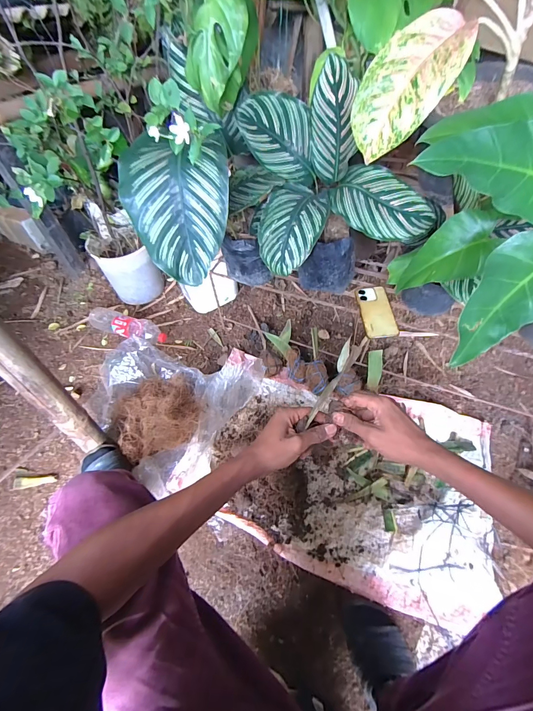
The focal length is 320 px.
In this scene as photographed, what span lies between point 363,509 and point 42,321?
140.1 cm

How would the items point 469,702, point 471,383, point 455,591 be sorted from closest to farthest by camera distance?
point 469,702
point 455,591
point 471,383

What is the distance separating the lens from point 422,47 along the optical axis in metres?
0.480

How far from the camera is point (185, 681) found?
0.357m

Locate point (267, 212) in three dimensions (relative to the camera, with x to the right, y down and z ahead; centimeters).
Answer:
(0.3, -29.9, 66.6)

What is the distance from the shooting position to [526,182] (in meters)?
0.403

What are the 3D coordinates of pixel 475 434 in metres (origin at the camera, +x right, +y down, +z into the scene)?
(0.595, 0.224, 0.907)

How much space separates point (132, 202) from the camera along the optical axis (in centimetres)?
53.2

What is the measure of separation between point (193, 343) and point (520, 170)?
3.331ft

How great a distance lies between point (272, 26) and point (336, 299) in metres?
1.005

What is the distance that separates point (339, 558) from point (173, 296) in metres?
1.127

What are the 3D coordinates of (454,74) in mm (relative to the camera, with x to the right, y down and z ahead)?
(266, -397, 450)

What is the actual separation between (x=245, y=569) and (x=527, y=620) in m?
0.589

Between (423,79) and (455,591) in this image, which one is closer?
(423,79)

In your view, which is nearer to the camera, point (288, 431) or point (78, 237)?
point (288, 431)

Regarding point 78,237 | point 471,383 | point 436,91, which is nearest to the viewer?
point 436,91

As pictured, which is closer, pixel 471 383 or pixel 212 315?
pixel 471 383

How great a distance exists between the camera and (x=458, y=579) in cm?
71.1

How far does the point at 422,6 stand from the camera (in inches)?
19.39

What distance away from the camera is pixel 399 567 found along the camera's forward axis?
2.363 ft

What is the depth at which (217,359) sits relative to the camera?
44.36 inches

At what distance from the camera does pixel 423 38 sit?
482 millimetres

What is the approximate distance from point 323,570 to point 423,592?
0.714 feet
